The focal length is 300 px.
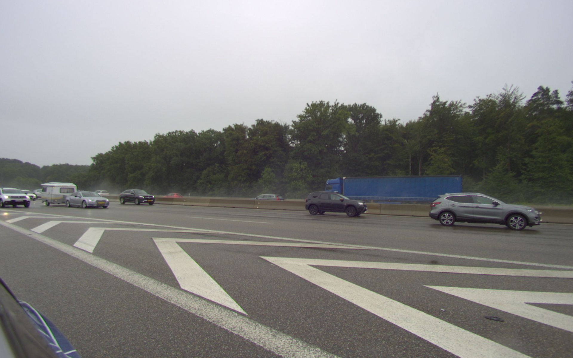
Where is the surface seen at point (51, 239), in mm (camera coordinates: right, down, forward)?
(-6567, 1693, 8491)

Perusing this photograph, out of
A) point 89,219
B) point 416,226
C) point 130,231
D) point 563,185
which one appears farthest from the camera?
point 563,185

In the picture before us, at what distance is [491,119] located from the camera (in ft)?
246

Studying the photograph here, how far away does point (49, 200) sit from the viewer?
1087 inches

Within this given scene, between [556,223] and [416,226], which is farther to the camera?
[556,223]

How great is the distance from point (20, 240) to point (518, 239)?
49.6 feet

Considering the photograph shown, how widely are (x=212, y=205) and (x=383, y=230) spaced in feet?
75.9

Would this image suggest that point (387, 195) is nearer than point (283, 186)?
Yes

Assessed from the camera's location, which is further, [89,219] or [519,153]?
[519,153]

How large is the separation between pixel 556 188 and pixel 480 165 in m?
24.2

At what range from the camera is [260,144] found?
257 ft

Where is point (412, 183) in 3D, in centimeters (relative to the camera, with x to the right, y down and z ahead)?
(1546, 57, 3539)

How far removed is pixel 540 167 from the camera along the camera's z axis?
177 ft

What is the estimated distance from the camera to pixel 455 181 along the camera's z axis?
3313 cm

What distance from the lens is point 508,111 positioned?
68.3m

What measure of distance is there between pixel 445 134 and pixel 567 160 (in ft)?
91.1

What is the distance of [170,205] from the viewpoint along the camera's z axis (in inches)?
1375

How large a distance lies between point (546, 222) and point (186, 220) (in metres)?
20.7

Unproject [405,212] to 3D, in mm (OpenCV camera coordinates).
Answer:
(8970, 2434, 21673)

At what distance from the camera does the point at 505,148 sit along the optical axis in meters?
69.0

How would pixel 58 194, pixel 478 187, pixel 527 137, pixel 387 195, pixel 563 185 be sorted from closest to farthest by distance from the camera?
pixel 58 194, pixel 478 187, pixel 387 195, pixel 563 185, pixel 527 137

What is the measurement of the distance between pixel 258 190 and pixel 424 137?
147ft

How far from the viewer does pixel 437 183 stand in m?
34.0
